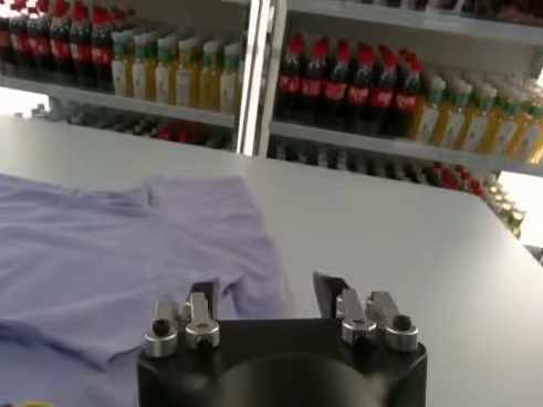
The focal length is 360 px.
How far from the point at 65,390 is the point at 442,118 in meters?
1.135

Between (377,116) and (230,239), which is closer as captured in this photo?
(230,239)

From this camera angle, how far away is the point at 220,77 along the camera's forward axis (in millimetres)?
1136

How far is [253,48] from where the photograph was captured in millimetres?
972

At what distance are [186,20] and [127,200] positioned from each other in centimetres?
115.4

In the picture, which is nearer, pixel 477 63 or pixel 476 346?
pixel 476 346

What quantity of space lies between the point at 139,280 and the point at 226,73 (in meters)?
0.912

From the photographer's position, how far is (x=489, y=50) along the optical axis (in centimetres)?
131.1

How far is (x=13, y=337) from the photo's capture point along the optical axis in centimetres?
27.0

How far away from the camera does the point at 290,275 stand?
38.8 cm

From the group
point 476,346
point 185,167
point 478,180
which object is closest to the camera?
point 476,346

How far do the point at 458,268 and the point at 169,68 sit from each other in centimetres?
102.0

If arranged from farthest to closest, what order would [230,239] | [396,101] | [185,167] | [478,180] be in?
[478,180] → [396,101] → [185,167] → [230,239]

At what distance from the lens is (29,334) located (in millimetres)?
269

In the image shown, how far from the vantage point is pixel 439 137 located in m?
1.117

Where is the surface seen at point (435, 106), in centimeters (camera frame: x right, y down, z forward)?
(48.1, -28.5, 107.9)

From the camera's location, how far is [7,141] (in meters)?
0.584

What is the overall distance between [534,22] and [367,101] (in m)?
0.474

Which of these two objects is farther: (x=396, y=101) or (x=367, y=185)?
(x=396, y=101)

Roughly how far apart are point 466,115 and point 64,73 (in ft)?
4.211

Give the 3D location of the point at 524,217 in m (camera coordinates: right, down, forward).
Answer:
(0.803, 0.044, 1.166)

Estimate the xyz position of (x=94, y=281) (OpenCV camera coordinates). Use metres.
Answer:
(-0.166, 0.073, 0.332)

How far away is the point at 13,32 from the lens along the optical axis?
3.742ft
